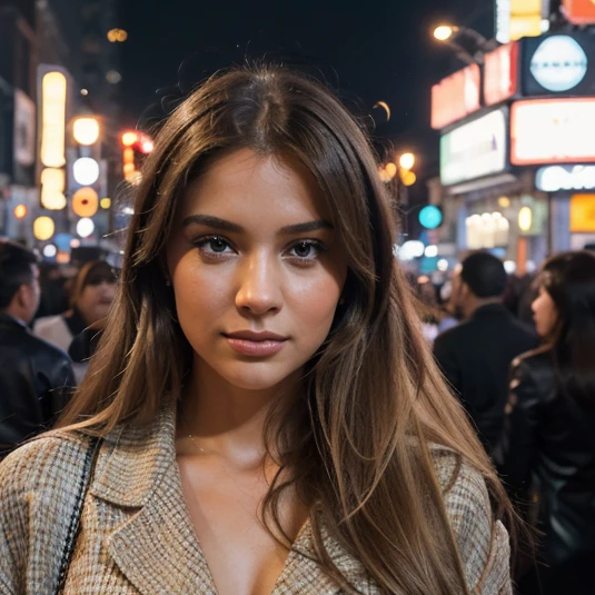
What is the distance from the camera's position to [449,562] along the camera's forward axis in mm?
2043

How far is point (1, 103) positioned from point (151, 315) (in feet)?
204

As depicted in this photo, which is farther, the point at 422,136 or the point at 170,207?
the point at 422,136

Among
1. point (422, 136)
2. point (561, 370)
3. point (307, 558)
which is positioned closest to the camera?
point (307, 558)

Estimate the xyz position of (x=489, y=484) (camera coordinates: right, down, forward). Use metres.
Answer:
(0.45, 0.43, 2.35)

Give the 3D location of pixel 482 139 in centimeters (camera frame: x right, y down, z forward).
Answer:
(563, -482, 3070)

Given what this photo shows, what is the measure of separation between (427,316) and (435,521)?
4.86 feet

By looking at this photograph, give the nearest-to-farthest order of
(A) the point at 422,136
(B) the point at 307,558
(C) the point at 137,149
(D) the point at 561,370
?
(B) the point at 307,558, (C) the point at 137,149, (D) the point at 561,370, (A) the point at 422,136

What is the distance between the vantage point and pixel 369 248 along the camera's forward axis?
206 cm

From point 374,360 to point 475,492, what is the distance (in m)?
0.35

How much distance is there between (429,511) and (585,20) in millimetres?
25291

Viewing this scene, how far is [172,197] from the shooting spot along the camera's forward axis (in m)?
2.02

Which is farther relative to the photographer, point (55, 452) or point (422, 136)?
point (422, 136)

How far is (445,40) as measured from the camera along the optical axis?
20.8 meters

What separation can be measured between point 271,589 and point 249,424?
40 centimetres

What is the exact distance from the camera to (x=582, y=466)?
4.77 meters

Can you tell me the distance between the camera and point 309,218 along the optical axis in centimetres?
197

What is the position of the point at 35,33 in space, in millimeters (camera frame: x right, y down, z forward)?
(-18844, -18932, 70873)

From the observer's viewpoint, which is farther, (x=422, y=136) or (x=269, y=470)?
(x=422, y=136)

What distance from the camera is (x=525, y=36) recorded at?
89.7ft

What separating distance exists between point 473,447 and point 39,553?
3.18 ft

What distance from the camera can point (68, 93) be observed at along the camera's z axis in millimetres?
47227

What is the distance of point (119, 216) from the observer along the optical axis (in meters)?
2.86
